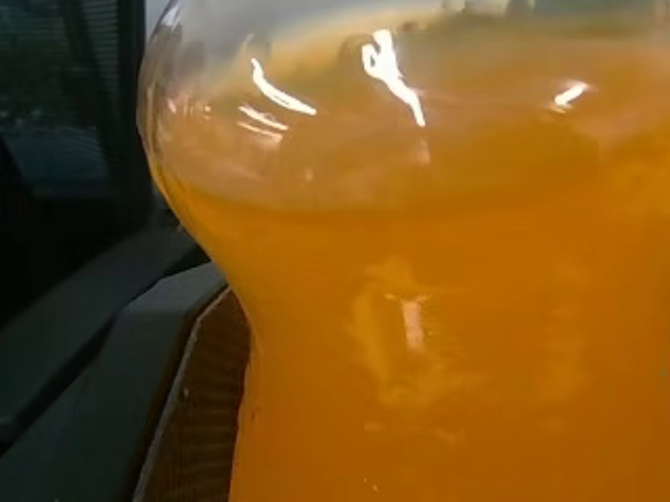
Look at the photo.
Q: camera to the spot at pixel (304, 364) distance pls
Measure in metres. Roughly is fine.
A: 0.08
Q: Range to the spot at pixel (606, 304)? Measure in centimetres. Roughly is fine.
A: 7
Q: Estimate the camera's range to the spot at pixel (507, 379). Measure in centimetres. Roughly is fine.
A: 7
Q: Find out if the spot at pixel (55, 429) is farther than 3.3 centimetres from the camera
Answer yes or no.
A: yes
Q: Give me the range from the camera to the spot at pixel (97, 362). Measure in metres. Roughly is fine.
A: 0.07
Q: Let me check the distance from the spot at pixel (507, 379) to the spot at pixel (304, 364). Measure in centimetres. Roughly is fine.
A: 2
